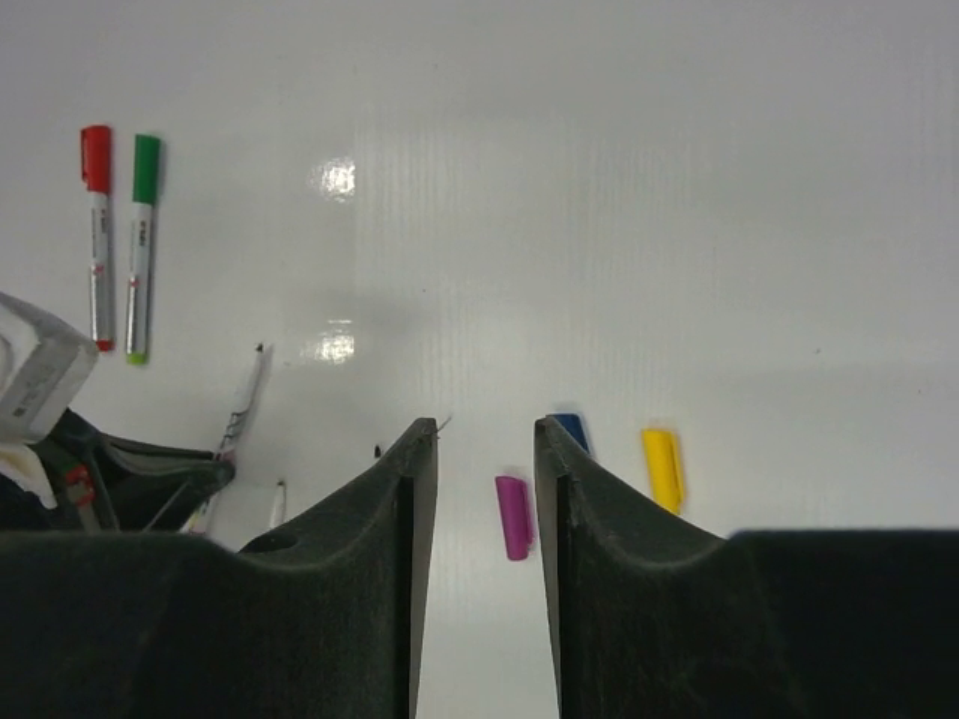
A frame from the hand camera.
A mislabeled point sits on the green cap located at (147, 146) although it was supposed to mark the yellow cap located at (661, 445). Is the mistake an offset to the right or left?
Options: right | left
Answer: left
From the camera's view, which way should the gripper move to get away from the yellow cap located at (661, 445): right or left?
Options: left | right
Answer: left
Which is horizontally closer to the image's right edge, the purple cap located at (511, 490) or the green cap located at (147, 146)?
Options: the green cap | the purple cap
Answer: the purple cap
